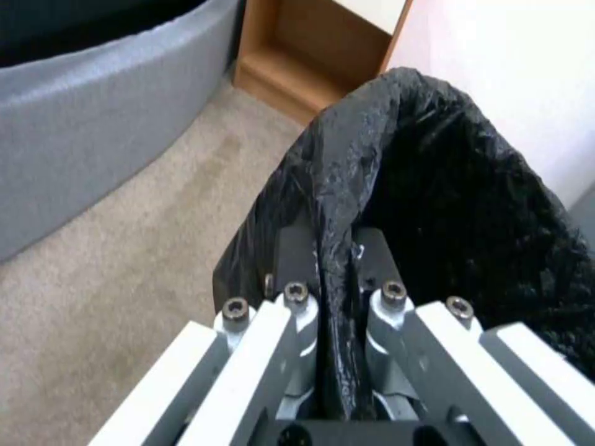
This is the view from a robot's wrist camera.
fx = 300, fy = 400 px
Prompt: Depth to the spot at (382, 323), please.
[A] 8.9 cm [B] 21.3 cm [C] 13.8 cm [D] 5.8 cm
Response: [A] 8.9 cm

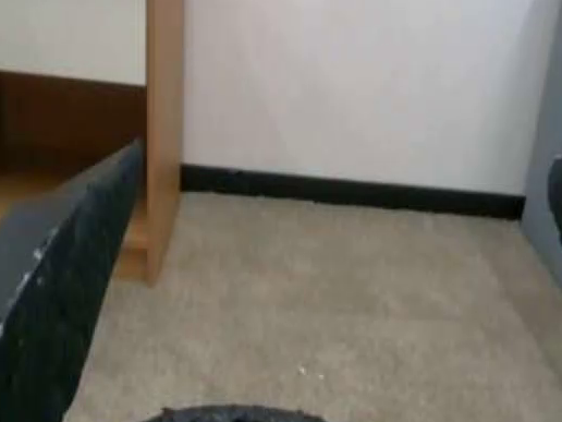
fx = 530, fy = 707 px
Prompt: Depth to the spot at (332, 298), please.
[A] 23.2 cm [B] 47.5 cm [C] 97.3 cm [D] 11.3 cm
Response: [C] 97.3 cm

